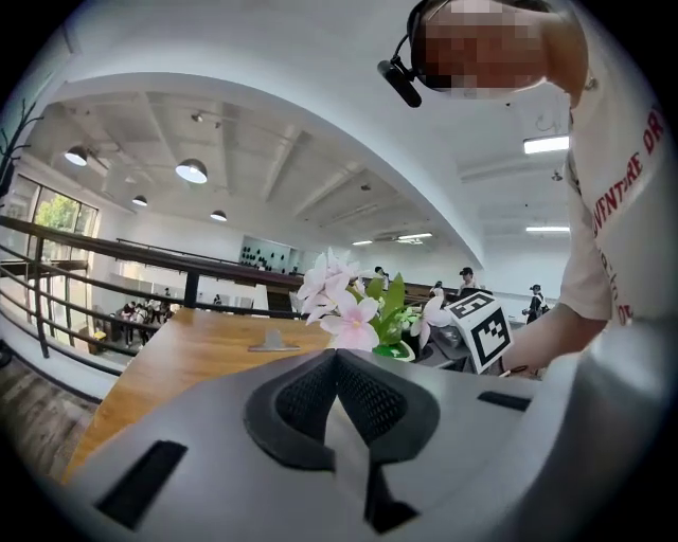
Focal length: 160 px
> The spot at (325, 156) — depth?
310.2 cm.
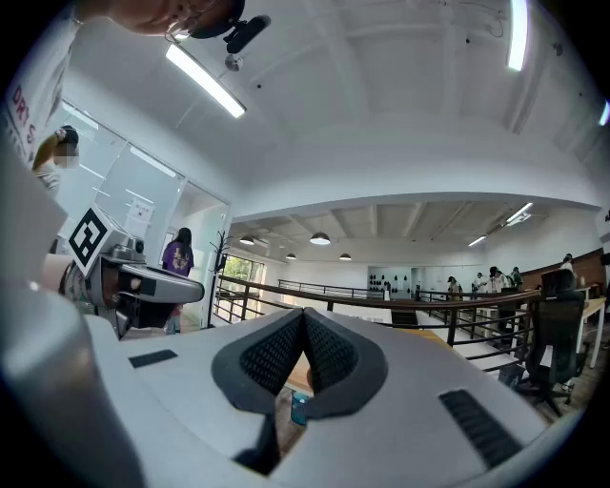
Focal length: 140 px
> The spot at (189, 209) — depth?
202.6 cm.
